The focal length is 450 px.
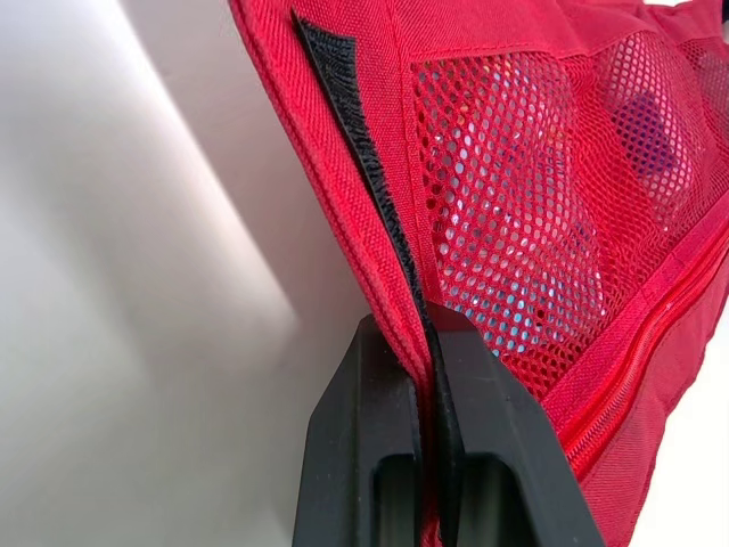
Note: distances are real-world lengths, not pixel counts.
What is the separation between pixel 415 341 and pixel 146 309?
48mm

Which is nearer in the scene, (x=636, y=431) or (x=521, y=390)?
(x=521, y=390)

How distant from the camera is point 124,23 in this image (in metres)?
0.084

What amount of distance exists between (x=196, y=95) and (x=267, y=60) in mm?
35

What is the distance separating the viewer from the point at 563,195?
0.124 meters

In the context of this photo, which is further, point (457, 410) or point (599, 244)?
point (599, 244)

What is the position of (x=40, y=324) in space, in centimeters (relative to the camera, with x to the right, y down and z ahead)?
(-5.3, 0.8, 7.1)

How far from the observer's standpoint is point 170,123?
0.086m

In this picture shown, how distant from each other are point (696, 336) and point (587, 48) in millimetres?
113

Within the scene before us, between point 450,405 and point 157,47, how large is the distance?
86mm

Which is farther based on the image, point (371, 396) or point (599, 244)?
point (599, 244)

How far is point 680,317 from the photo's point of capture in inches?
5.99

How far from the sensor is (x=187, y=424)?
79mm

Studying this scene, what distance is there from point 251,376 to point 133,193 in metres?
0.040

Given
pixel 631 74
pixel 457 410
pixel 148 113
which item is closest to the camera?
pixel 457 410

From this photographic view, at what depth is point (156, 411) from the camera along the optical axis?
3.05 inches

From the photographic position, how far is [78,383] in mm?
73

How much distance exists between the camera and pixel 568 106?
0.449 ft

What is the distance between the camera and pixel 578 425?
0.111 m

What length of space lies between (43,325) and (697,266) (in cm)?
20.2

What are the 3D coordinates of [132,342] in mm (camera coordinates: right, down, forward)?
(-41, 12, 77)

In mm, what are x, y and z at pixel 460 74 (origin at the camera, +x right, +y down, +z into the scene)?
(22, -48, 106)

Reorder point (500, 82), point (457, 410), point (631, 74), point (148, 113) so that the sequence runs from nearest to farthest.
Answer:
point (457, 410) → point (148, 113) → point (500, 82) → point (631, 74)
